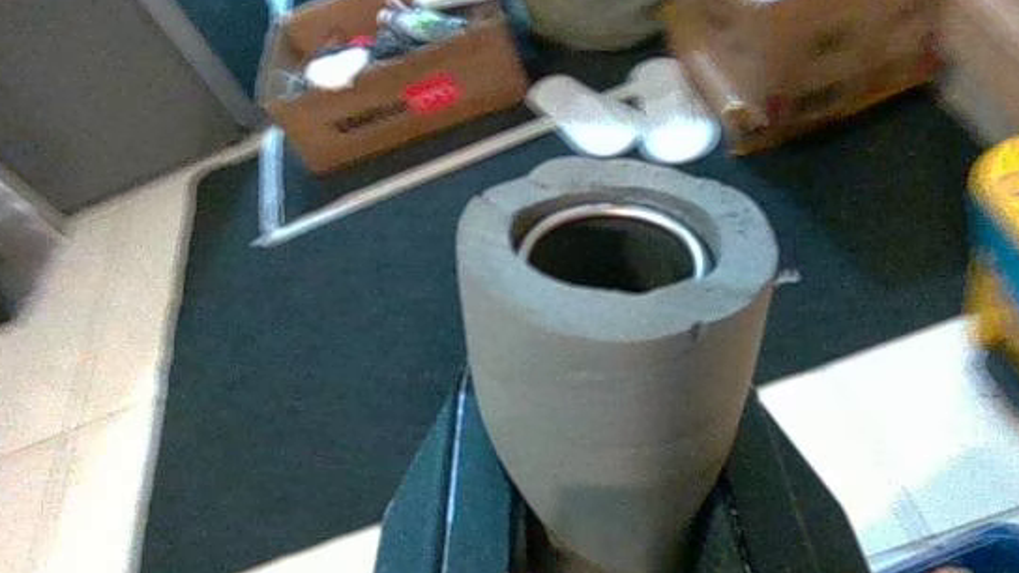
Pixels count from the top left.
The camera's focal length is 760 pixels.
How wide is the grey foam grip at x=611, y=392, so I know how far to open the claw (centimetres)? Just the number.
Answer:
2.5
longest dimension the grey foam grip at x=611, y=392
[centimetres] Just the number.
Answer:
3.7
